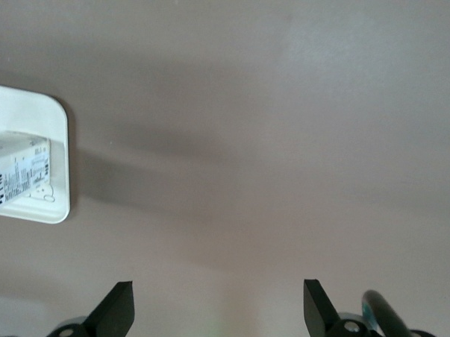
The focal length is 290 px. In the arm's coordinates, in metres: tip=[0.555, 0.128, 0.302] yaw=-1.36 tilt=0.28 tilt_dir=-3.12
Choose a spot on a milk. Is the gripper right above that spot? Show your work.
Milk: at (23, 167)
Going straight down, the gripper lands at: (238, 144)
Offset right in the picture: about -0.298 m
Offset up in the picture: about -0.014 m
Picture right, in the arm's axes = (cos(yaw), sin(yaw)) = (cos(-1.36), sin(-1.36)) = (0.209, -0.978)
Picture up, in the arm's axes = (-sin(yaw), cos(yaw)) = (0.978, 0.209)
Move = offset right * picture right + offset up * picture up = -0.298 * (0.209, -0.978) + (-0.014) * (0.978, 0.209) = (-0.076, 0.289) m
Goal = tip + move = (0.555, 0.128) + (-0.076, 0.289) = (0.479, 0.417) m
Distance to move = sqrt((-0.076)^2 + 0.289^2) = 0.299 m
Lined up (within 0.02 m)? 0.299 >= 0.02, so no
